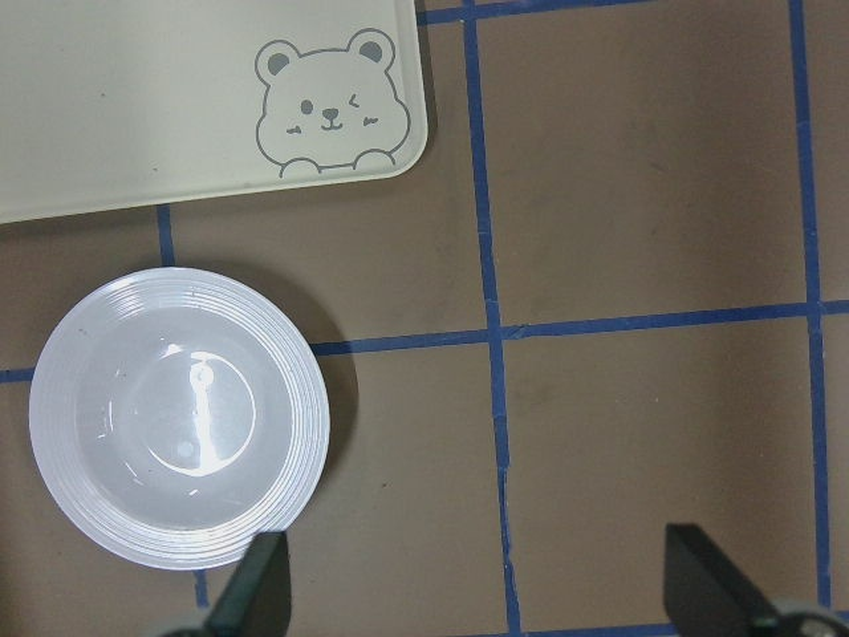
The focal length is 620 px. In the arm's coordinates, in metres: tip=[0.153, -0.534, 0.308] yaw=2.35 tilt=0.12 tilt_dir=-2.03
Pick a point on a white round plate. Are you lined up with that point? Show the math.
White round plate: at (181, 418)
Spot straight below the gripper: (461, 395)
Error right in the picture ≈ -0.220 m
Error up in the picture ≈ -0.015 m
Picture right, in the arm's axes = (cos(yaw), sin(yaw)) = (cos(2.35), sin(2.35)) = (-0.703, 0.711)
Picture up, in the arm's axes = (-sin(yaw), cos(yaw)) = (-0.711, -0.703)
Move = error right · picture right + error up · picture up = -0.220 · (-0.703, 0.711) + (-0.015) · (-0.711, -0.703) = (0.165, -0.146) m
New position = tip + move = (0.153, -0.534) + (0.165, -0.146) = (0.318, -0.680) m
Distance to move = √(0.165² + (-0.146)²) = 0.220 m
Lined up (within 0.02 m)? 0.220 ≥ 0.02, so no
